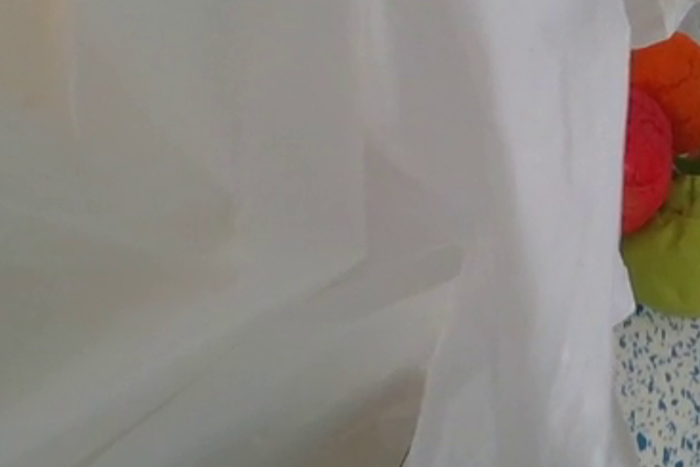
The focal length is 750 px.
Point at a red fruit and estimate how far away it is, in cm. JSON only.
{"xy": [649, 133], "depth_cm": 31.0}
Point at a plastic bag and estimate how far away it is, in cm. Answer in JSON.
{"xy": [104, 362], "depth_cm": 22.0}
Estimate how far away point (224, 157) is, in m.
0.25
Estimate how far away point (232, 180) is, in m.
0.25
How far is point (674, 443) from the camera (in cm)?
35.0
